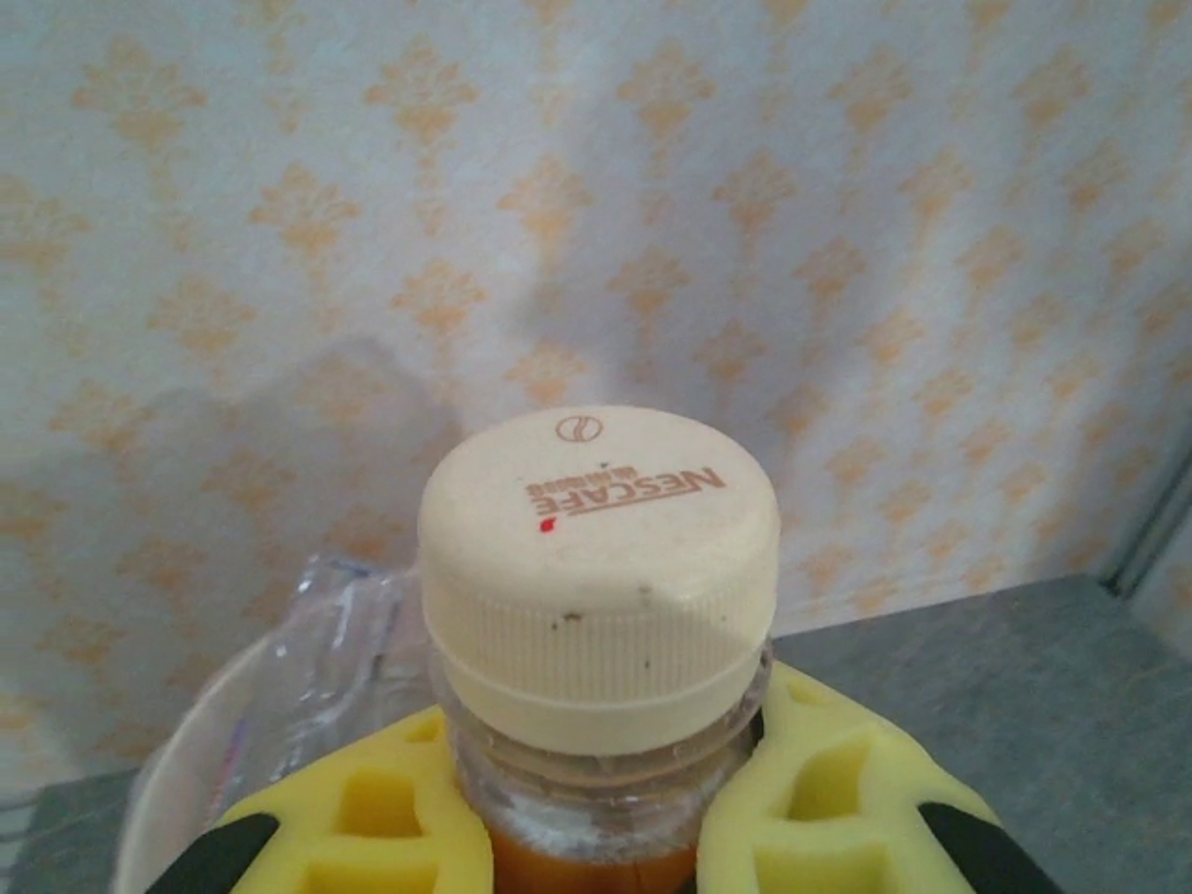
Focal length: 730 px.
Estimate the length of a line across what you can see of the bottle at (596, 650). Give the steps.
Actual span ~ 3.2 cm
Edge pixels: (433, 650), (768, 650)
Apparent span = 768 - 433 = 335 px
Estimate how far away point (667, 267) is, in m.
0.503
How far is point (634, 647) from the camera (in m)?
0.059
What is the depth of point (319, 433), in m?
0.502
